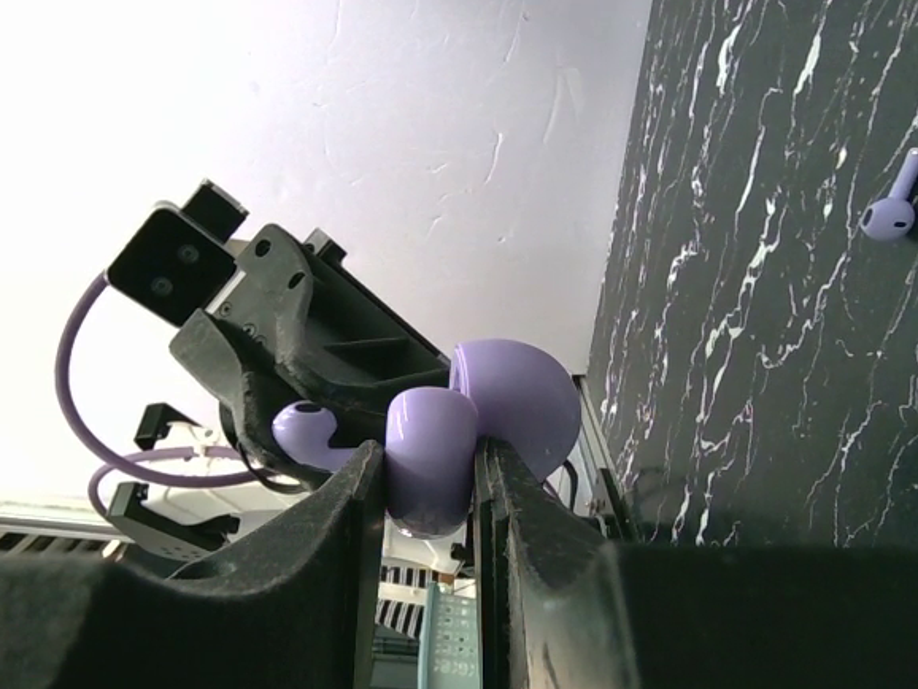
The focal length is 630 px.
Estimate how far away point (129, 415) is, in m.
0.877
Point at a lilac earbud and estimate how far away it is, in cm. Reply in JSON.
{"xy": [302, 427], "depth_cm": 15.5}
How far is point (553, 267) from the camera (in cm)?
76.5
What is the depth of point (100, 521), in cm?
91.4
